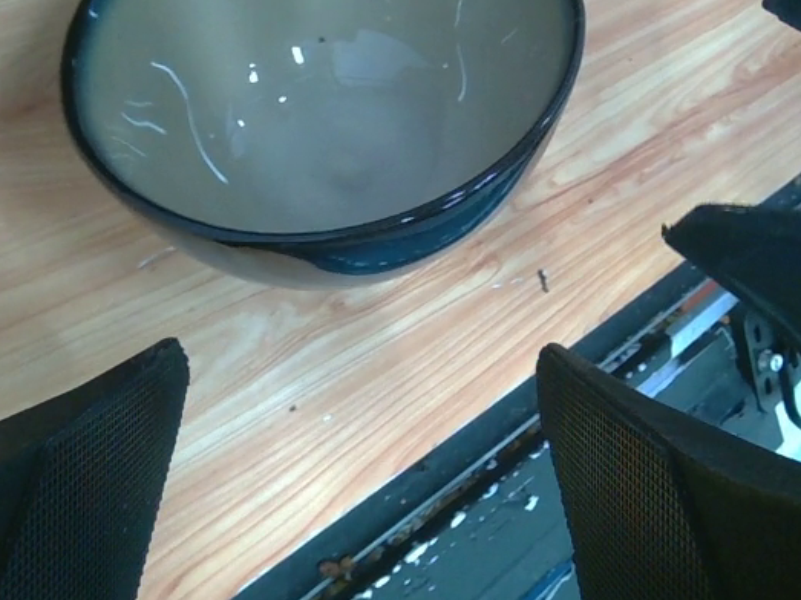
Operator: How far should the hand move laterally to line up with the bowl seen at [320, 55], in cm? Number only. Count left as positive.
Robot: 1.3
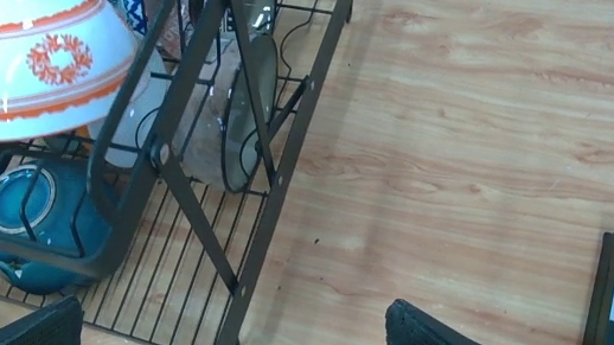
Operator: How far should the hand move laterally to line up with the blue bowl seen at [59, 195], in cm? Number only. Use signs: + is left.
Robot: 14.6
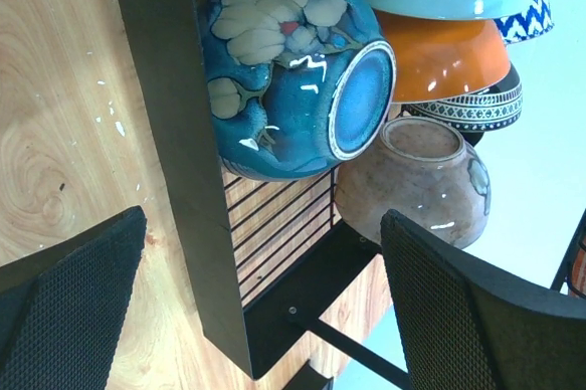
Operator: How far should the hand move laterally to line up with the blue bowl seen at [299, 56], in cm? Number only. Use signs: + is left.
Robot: -1.4
